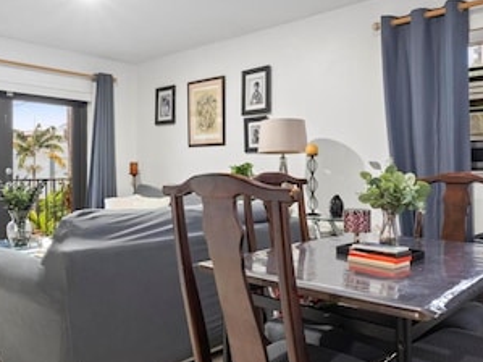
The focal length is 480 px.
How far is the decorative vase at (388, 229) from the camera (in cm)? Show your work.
Endpoints: (390, 210), (388, 244)
Real size ~ 12.8 cm
Size in pixels = sqrt((390 - 388)**2 + (244 - 210)**2) = 34 px
Distance = focal length * real size / size in pixels = 480 * 12.8 / 34 = 180.7 cm
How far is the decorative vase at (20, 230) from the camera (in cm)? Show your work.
Endpoints: (20, 209), (20, 247)
Real size ~ 27.5 cm
Size in pixels = 247 - 209 = 38 px
Distance = focal length * real size / size in pixels = 480 * 27.5 / 38 = 347.4 cm
